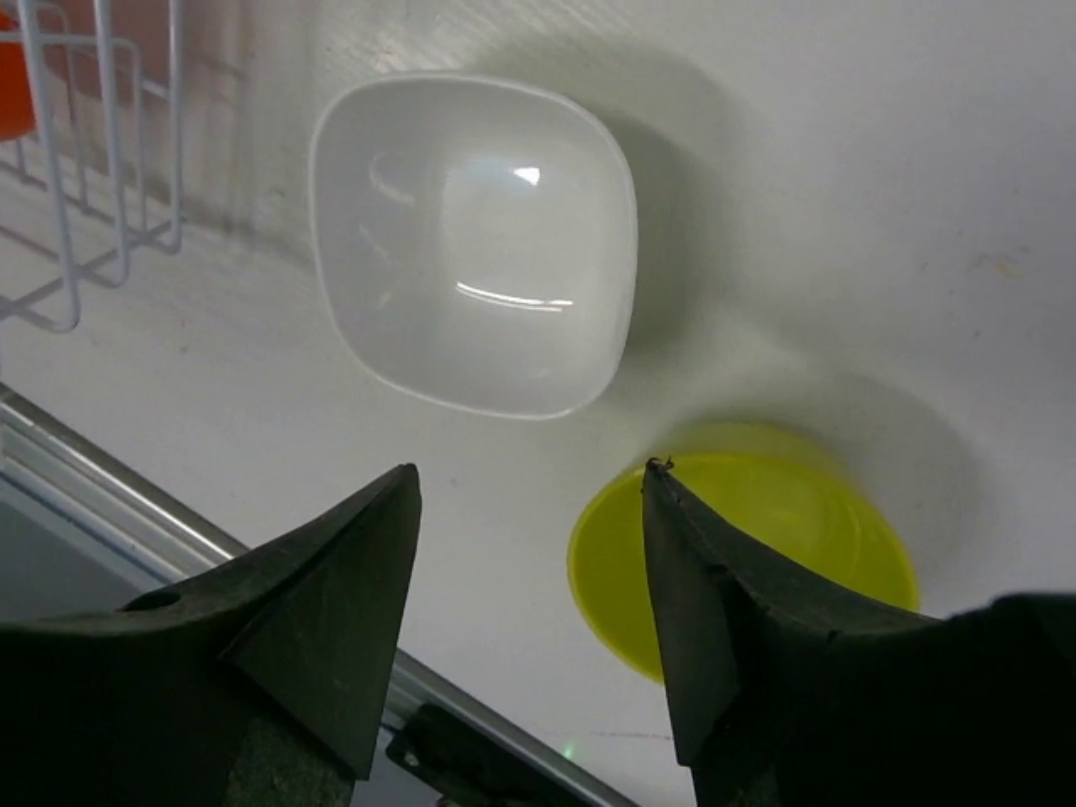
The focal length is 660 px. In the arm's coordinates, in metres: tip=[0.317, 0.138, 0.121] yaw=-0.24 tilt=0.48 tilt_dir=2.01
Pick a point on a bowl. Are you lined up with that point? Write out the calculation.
Bowl: pixel (473, 197)
Spot straight below the gripper: (606, 354)
Gap right in the picture ≈ -0.059 m
Gap up in the picture ≈ 0.037 m
Picture right, in the arm's axes = (cos(yaw), sin(yaw)) = (cos(-0.24), sin(-0.24)) = (0.971, -0.238)
Picture up, in the arm's axes = (-sin(yaw), cos(yaw)) = (0.238, 0.971)
Move = gap right × picture right + gap up × picture up = -0.059 × (0.971, -0.238) + 0.037 × (0.238, 0.971) = (-0.048, 0.050) m
Target = tip + move = (0.317, 0.138) + (-0.048, 0.050) = (0.269, 0.188) m
Distance to move = √((-0.048)² + 0.050²) = 0.069 m
Lined up (within 0.02 m)? 0.069 ≥ 0.02, so no
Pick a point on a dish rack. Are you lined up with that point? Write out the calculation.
Dish rack: pixel (79, 175)
Spot straight below the gripper: (606, 354)
Gap right in the picture ≈ -0.241 m
Gap up in the picture ≈ 0.038 m
Picture right, in the arm's axes = (cos(yaw), sin(yaw)) = (cos(-0.24), sin(-0.24)) = (0.971, -0.238)
Picture up, in the arm's axes = (-sin(yaw), cos(yaw)) = (0.238, 0.971)
Move = gap right × picture right + gap up × picture up = -0.241 × (0.971, -0.238) + 0.038 × (0.238, 0.971) = (-0.225, 0.094) m
Target = tip + move = (0.317, 0.138) + (-0.225, 0.094) = (0.092, 0.232) m
Distance to move = √((-0.225)² + 0.094²) = 0.244 m
Lined up (within 0.02 m)? 0.244 ≥ 0.02, so no
